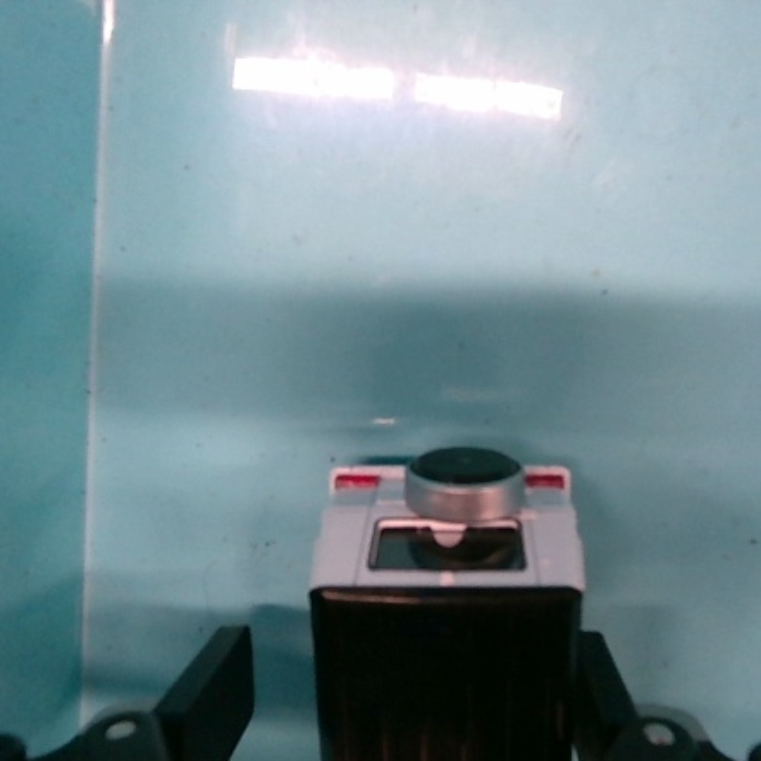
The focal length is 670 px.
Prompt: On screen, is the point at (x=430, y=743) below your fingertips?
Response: yes

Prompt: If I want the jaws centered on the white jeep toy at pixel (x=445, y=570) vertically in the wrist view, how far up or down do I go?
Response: up: 4.0 cm

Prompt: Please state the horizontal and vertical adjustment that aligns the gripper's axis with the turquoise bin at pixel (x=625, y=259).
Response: right: 4.6 cm, then up: 9.5 cm

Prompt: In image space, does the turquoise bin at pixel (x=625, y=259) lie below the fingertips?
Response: no

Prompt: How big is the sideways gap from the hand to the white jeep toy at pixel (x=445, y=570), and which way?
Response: right: 0.8 cm

